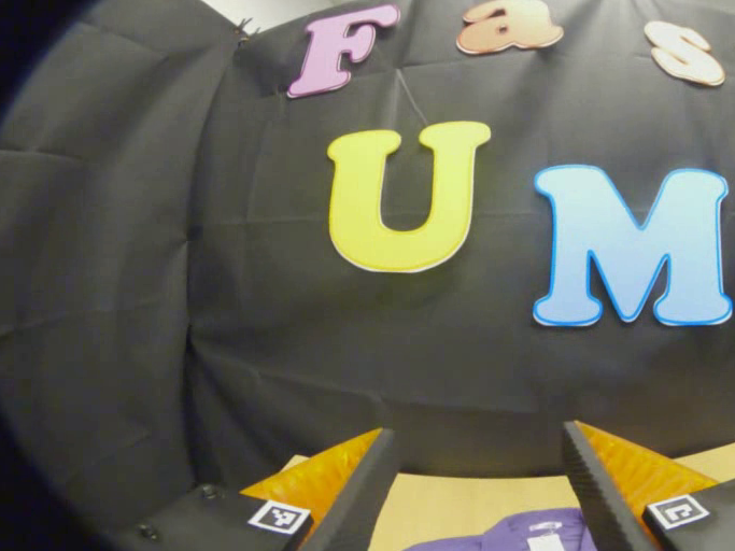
From this vantage point, how far off is the spot at pixel (280,160)?
A. 0.19 m
B. 1.94 m
C. 0.42 m
D. 0.90 m
-> D
depth from camera for the spot at pixel (217,228)
A. 0.44 m
B. 0.98 m
-> B
Which one is more in the foreground, the spot at pixel (532,236) or the spot at pixel (350,323)?
A. the spot at pixel (350,323)
B. the spot at pixel (532,236)
-> B
